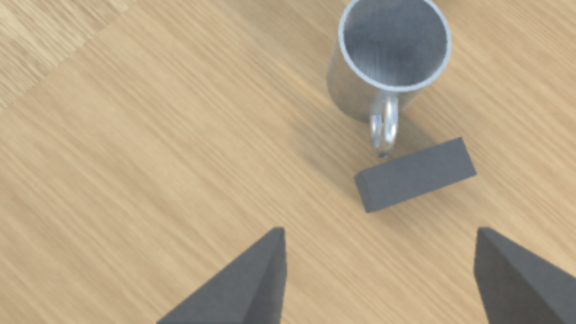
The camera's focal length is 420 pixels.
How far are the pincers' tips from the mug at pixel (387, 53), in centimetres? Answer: 25.0
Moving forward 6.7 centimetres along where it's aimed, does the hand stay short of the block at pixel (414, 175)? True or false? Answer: true
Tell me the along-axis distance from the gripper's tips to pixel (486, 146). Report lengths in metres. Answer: 0.218
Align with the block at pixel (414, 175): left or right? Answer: right
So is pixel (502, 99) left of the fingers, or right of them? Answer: right
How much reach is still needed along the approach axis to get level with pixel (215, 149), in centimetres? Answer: 18.6
